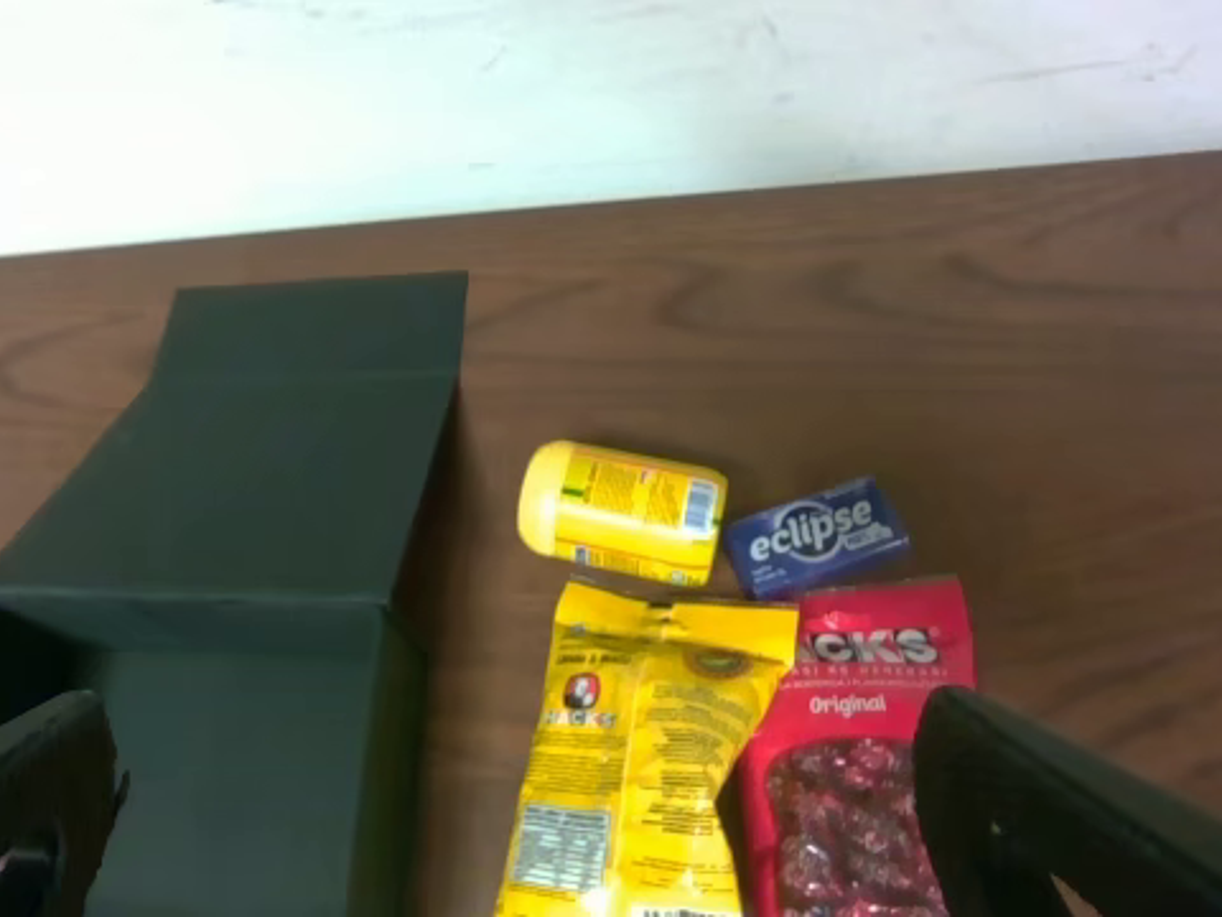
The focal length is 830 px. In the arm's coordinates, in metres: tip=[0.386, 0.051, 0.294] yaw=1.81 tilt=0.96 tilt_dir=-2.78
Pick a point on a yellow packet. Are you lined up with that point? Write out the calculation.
Yellow packet: pixel (665, 671)
Where the gripper would land if lowered vertically: (613, 880)
Offset right in the picture ≈ 0.027 m
Offset up in the picture ≈ 0.080 m
Picture right, in the arm's axes = (cos(yaw), sin(yaw)) = (cos(1.81), sin(1.81)) = (-0.237, 0.972)
Picture up, in the arm's axes = (-sin(yaw), cos(yaw)) = (-0.972, -0.237)
Move = offset right * picture right + offset up * picture up = 0.027 * (-0.237, 0.972) + 0.080 * (-0.972, -0.237) = (-0.084, 0.007) m
Goal = tip + move = (0.386, 0.051) + (-0.084, 0.007) = (0.302, 0.058) m
Distance to move = sqrt((-0.084)^2 + 0.007^2) = 0.084 m
Lined up (within 0.02 m)? 0.084 >= 0.02, so no
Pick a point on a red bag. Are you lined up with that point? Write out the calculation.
Red bag: pixel (884, 638)
Where the gripper would land if lowered vertically: (613, 880)
Offset right in the picture ≈ 0.125 m
Offset up in the picture ≈ 0.098 m
Picture right, in the arm's axes = (cos(yaw), sin(yaw)) = (cos(1.81), sin(1.81)) = (-0.237, 0.972)
Picture up, in the arm's axes = (-sin(yaw), cos(yaw)) = (-0.972, -0.237)
Move = offset right * picture right + offset up * picture up = 0.125 * (-0.237, 0.972) + 0.098 * (-0.972, -0.237) = (-0.125, 0.098) m
Goal = tip + move = (0.386, 0.051) + (-0.125, 0.098) = (0.261, 0.149) m
Distance to move = sqrt((-0.125)^2 + 0.098^2) = 0.159 m
Lined up (within 0.02 m)? 0.159 >= 0.02, so no
